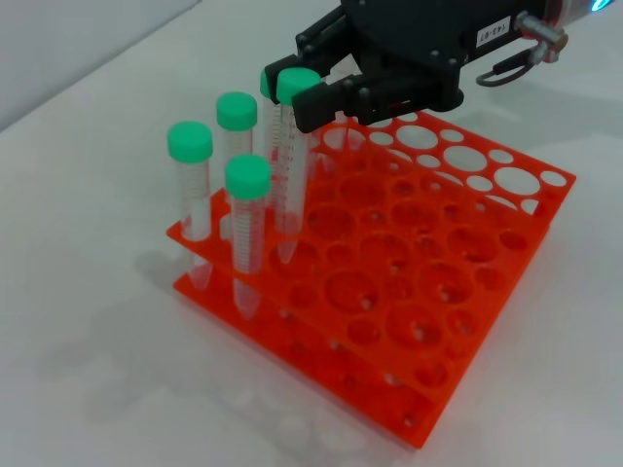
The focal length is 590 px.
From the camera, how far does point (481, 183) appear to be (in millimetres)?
402

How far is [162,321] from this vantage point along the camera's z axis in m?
0.340

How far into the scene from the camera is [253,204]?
0.267 metres

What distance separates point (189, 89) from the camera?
513 mm

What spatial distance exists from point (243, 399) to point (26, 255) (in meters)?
0.167

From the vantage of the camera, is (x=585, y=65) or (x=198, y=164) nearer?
(x=198, y=164)

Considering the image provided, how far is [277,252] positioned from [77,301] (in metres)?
0.122

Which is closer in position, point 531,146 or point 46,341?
point 46,341

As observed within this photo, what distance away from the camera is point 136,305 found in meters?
0.346

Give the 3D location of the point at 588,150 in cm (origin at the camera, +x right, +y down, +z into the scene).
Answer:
(23.9, -7.3, 50.5)

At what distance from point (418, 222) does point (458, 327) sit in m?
0.074

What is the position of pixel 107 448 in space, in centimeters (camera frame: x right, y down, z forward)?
(-9.3, 10.0, 28.4)

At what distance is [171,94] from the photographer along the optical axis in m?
0.504

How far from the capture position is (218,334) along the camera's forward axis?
1.102ft

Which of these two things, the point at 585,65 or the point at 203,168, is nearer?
the point at 203,168

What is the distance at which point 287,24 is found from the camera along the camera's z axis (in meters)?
0.613

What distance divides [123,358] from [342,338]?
0.398 feet

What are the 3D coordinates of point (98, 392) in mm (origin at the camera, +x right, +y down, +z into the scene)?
(-105, 80, 304)

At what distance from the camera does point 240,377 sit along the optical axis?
0.317 metres

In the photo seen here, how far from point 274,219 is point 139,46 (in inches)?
12.29

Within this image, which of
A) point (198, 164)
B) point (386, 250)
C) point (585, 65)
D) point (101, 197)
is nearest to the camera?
point (198, 164)

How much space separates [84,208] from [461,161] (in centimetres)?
26.5

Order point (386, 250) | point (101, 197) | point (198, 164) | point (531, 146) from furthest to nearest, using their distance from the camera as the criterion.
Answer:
point (531, 146), point (101, 197), point (386, 250), point (198, 164)
